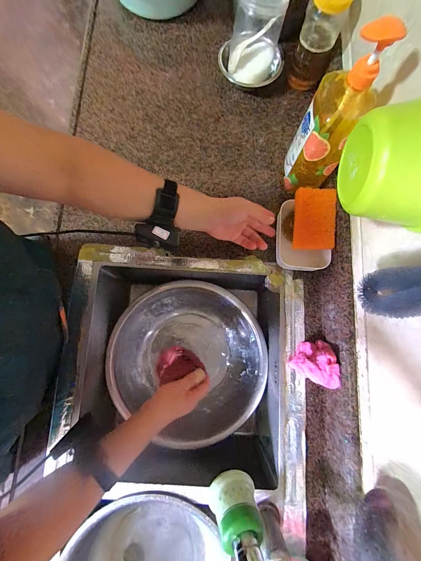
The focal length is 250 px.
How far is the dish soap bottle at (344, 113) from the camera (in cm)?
43.9
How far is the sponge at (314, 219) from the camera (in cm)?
50.6
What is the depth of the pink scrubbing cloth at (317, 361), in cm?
47.5
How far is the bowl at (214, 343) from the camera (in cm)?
64.5
